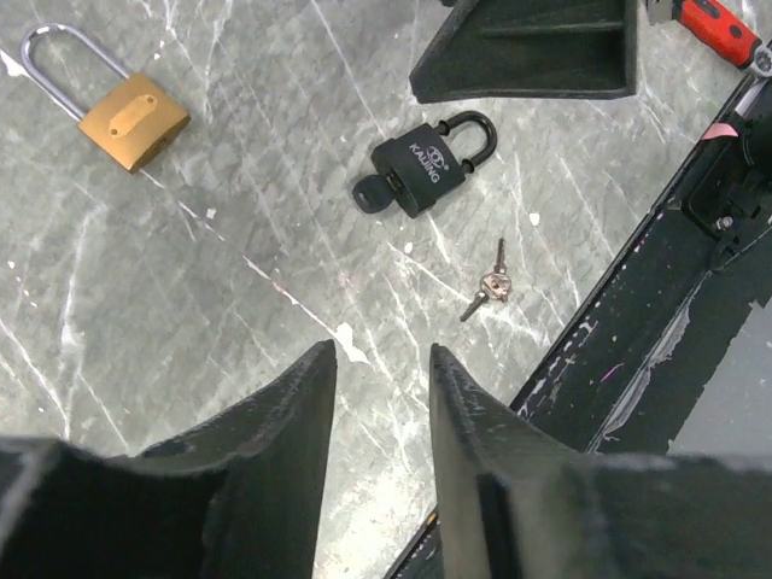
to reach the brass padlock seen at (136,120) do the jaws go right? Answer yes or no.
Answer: No.
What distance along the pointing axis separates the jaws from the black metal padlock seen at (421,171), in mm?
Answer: Approximately 220 millimetres.
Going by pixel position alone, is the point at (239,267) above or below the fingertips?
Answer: Above.
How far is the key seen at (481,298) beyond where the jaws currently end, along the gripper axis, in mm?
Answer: Approximately 165 millimetres.
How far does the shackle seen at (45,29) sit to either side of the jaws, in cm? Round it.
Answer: Left: 24 centimetres.
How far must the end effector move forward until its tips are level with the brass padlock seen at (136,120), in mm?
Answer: Approximately 226 millimetres.
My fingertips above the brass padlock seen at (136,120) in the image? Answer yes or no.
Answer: No.
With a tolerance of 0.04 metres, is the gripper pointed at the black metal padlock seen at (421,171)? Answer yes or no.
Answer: No.
